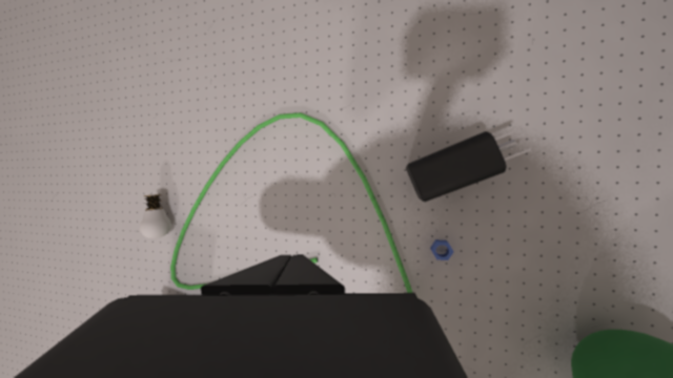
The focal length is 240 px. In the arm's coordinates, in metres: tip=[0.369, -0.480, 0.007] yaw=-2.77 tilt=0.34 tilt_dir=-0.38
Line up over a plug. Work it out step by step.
Plug: pixel (460, 165)
Where the gripper would land: (320, 237)
Offset right in the picture: about 0.094 m
Offset up in the picture: about 0.055 m
Picture right, in the arm's axes = (cos(yaw), sin(yaw)) = (cos(-2.77), sin(-2.77)) = (-0.932, -0.363)
Picture up, in the arm's axes = (-sin(yaw), cos(yaw)) = (0.363, -0.932)
Move = offset right * picture right + offset up * picture up = 0.094 * (-0.932, -0.363) + 0.055 * (0.363, -0.932) = (-0.068, -0.085) m
New position = tip + move = (0.369, -0.480) + (-0.068, -0.085) = (0.301, -0.565) m
Length of the move = sqrt((-0.068)^2 + (-0.085)^2) = 0.109 m
Lined up before the move (within 0.02 m)? 0.109 >= 0.02, so no
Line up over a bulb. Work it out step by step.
Bulb: pixel (155, 218)
Where the gripper would land: (320, 237)
Offset right in the picture: about -0.149 m
Offset up in the picture: about 0.013 m
Picture right, in the arm's axes = (cos(yaw), sin(yaw)) = (cos(-2.77), sin(-2.77)) = (-0.932, -0.363)
Picture up, in the arm's axes = (-sin(yaw), cos(yaw)) = (0.363, -0.932)
Move = offset right * picture right + offset up * picture up = -0.149 * (-0.932, -0.363) + 0.013 * (0.363, -0.932) = (0.144, 0.042) m
New position = tip + move = (0.369, -0.480) + (0.144, 0.042) = (0.513, -0.438) m
Length of the move = sqrt(0.144^2 + 0.042^2) = 0.150 m
Lined up before the move (within 0.02 m)? 0.150 >= 0.02, so no
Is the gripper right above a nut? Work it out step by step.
Nut: pixel (444, 255)
Where the gripper would land: (320, 237)
Offset right in the picture: about 0.093 m
Offset up in the picture: about -0.007 m
Picture right, in the arm's axes = (cos(yaw), sin(yaw)) = (cos(-2.77), sin(-2.77)) = (-0.932, -0.363)
Picture up, in the arm's axes = (-sin(yaw), cos(yaw)) = (0.363, -0.932)
Move = offset right * picture right + offset up * picture up = 0.093 * (-0.932, -0.363) + (-0.007) * (0.363, -0.932) = (-0.089, -0.027) m
New position = tip + move = (0.369, -0.480) + (-0.089, -0.027) = (0.280, -0.507) m
Length of the move = sqrt((-0.089)^2 + (-0.027)^2) = 0.093 m
Lined up (within 0.02 m)? 0.093 >= 0.02, so no
